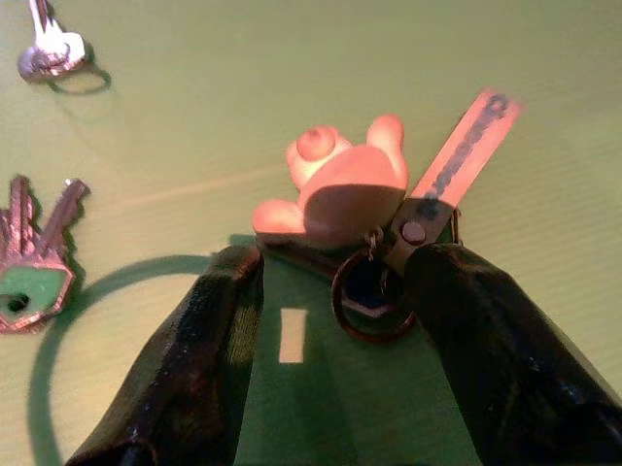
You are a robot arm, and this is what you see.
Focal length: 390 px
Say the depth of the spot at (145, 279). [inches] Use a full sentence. The z-distance from the camera to the spot at (145, 279) is 4.5 in.
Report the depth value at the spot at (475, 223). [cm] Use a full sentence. The distance between the lens and the spot at (475, 223) is 12.6 cm.
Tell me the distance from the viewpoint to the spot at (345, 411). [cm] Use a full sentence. The distance between the lens and the spot at (345, 411) is 10.6 cm.
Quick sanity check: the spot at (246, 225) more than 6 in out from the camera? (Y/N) N.
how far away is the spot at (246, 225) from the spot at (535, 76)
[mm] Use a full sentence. The distance from the spot at (535, 76) to the spot at (246, 225) is 122 mm.
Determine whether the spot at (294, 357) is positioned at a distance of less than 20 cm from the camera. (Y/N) Y.
